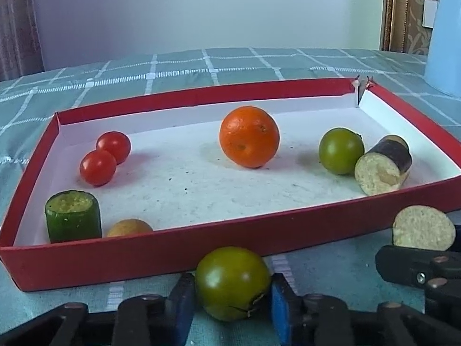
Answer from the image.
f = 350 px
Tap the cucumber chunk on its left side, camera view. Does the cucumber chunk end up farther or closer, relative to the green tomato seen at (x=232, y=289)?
closer
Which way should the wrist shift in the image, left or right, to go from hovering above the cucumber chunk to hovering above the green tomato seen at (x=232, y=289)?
right
